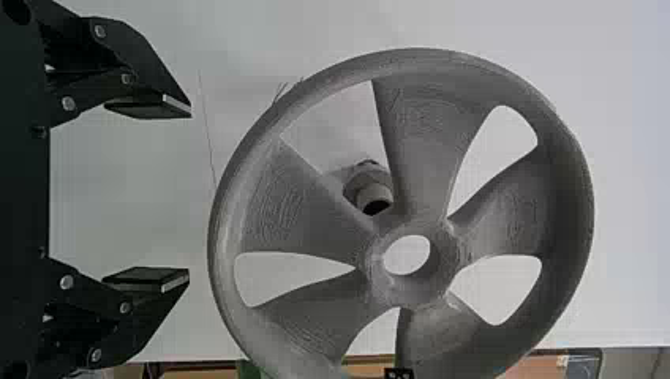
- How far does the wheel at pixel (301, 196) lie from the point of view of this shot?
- 23.6 centimeters.
